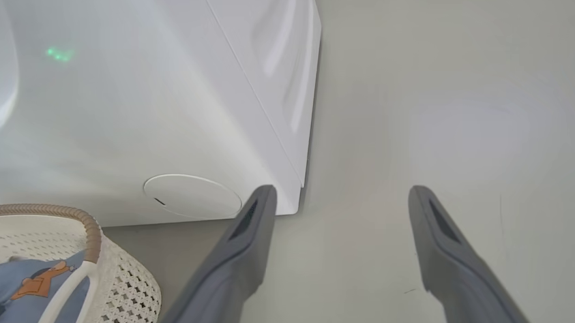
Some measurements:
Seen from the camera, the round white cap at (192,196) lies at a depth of 0.385 meters.
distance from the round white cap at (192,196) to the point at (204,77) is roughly 0.182 meters
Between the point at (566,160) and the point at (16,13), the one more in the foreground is the point at (16,13).
